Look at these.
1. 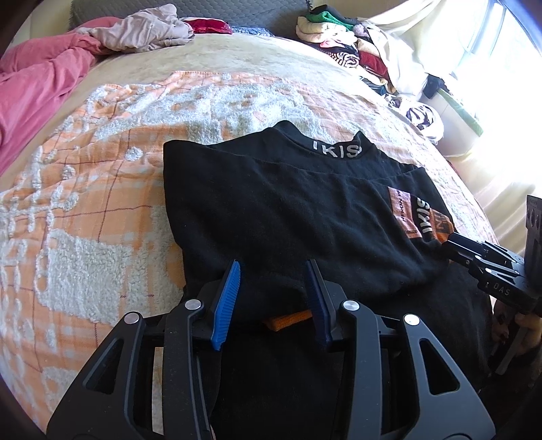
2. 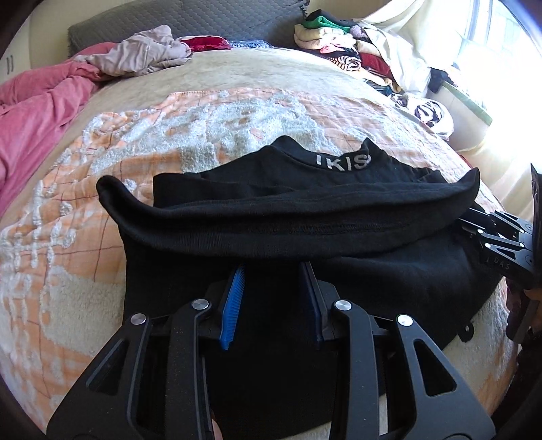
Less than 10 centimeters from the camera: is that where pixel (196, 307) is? Yes.
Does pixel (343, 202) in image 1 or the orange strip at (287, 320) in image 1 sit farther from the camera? Pixel (343, 202) in image 1.
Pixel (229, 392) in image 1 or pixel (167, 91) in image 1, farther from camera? Looks like pixel (167, 91) in image 1.
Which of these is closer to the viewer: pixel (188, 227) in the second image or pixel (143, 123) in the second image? That would be pixel (188, 227) in the second image.
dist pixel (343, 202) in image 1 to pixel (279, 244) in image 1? Roughly 8.6 centimeters.
